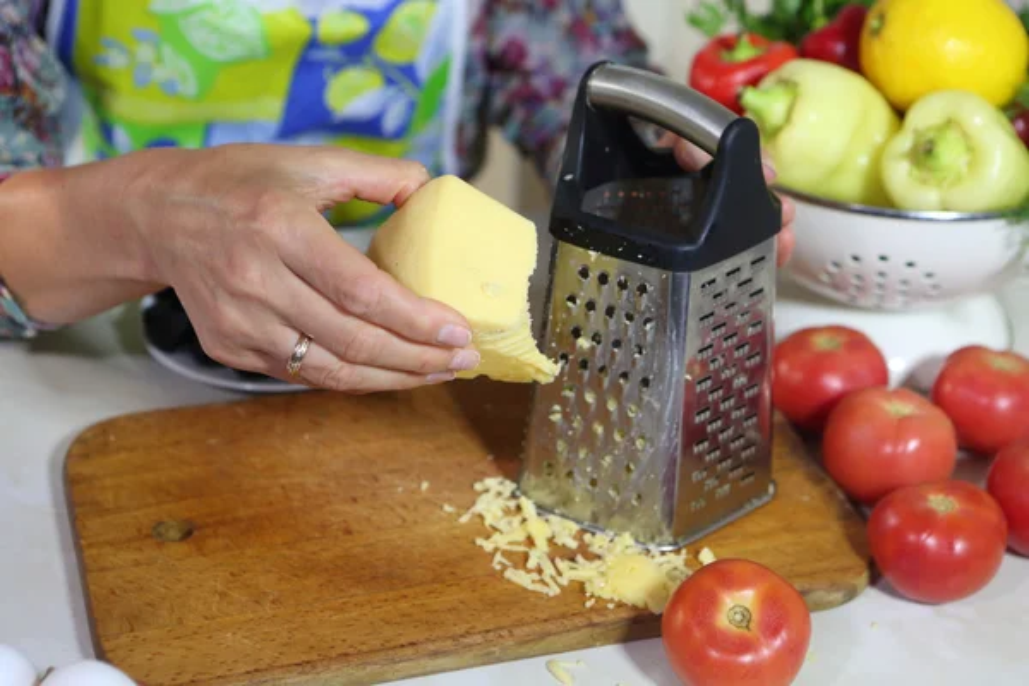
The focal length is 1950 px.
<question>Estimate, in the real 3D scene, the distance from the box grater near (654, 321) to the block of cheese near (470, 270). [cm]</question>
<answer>10.4 cm</answer>
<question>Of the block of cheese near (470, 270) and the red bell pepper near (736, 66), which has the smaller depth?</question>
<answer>the block of cheese</answer>
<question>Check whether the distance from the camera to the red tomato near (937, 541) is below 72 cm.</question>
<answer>no</answer>
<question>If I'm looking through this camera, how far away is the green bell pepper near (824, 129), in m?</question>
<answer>1.078 m</answer>
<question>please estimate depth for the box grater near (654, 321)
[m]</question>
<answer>0.954 m</answer>
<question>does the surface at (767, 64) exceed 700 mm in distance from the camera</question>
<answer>yes</answer>
